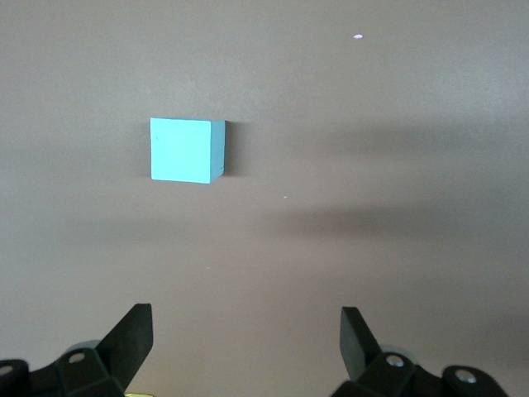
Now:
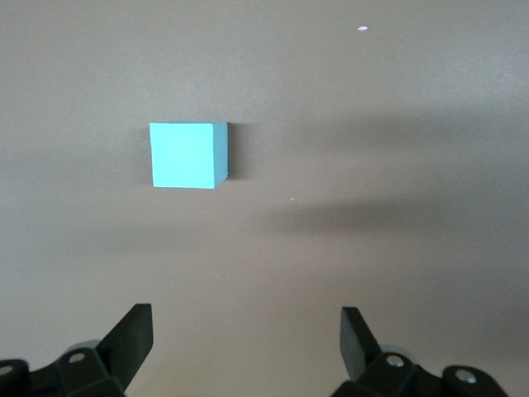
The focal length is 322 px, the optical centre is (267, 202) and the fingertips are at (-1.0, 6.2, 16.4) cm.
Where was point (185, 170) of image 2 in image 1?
[182, 165]
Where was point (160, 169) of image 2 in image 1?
[159, 162]
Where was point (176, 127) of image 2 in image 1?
[175, 123]
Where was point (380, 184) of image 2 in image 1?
[373, 187]
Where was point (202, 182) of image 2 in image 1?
[198, 177]
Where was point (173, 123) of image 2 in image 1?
[172, 119]
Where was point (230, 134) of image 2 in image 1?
[227, 132]
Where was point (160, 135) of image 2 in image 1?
[160, 130]
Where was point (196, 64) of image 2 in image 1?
[197, 63]
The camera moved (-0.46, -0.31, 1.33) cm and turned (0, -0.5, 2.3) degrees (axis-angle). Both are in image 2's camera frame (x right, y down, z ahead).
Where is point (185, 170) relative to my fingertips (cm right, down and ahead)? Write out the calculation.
Match in image 1: (182, 165)
Lens distortion: small
With the camera's turn undone = (182, 165) rotated by (0, 0.5, -2.3) degrees = (184, 168)
Disparity in y = 168 − 170 = -2 px, too small to triangulate
Depth by eye ≈ 29.2 cm
Right of the camera = (x − centre x) × depth ÷ focal length = (185 − 267) × 29.2 ÷ 322 = -7.4 cm
Down from the camera = (y − centre y) × depth ÷ focal length = (170 − 202) × 29.2 ÷ 322 = -2.9 cm
From the fingertips = (right, down, depth) − fingertips = (-7.4, -2.9, 29.2) − (-1.0, 6.2, 16.4) = (-6.4, -9.1, 12.8) cm
Is that point where the fingertips would close? no
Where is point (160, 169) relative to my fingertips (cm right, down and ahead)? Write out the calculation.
Match in image 1: (159, 162)
Lens distortion: small
With the camera's turn undone = (159, 162) rotated by (0, 0.5, -2.3) degrees = (161, 166)
Disparity in y = 166 − 169 = -3 px, too small to triangulate
Depth by eye ≈ 29.4 cm
Right of the camera = (x − centre x) × depth ÷ focal length = (160 − 267) × 29.4 ÷ 322 = -9.8 cm
Down from the camera = (y − centre y) × depth ÷ focal length = (169 − 202) × 29.4 ÷ 322 = -3.0 cm
From the fingertips = (right, down, depth) − fingertips = (-9.8, -3.0, 29.4) − (-1.0, 6.2, 16.4) = (-8.8, -9.2, 13.0) cm
Is that point where the fingertips would close? no
